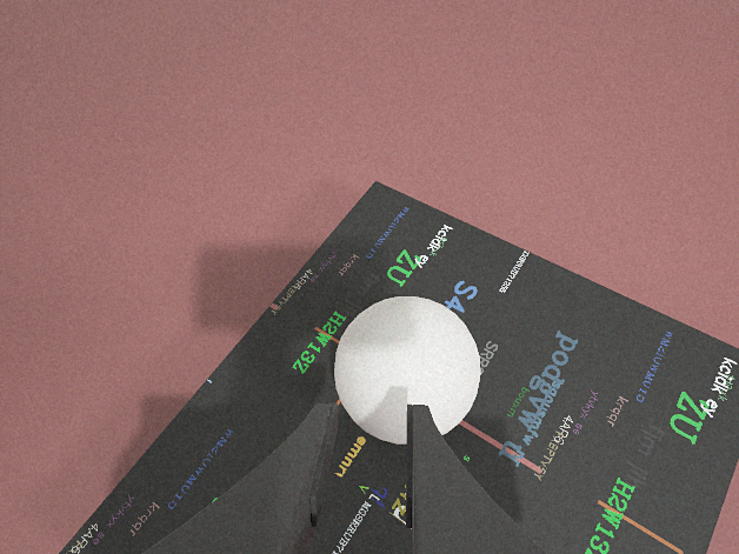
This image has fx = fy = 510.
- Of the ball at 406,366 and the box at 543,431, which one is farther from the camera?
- The box.
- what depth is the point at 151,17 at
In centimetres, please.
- About 33.9 cm.
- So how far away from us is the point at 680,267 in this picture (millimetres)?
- About 199 mm.
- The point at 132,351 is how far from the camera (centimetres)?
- About 21.5 cm.
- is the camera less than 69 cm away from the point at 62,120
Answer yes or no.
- Yes.
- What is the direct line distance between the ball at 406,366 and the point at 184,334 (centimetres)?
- About 12.1 cm.
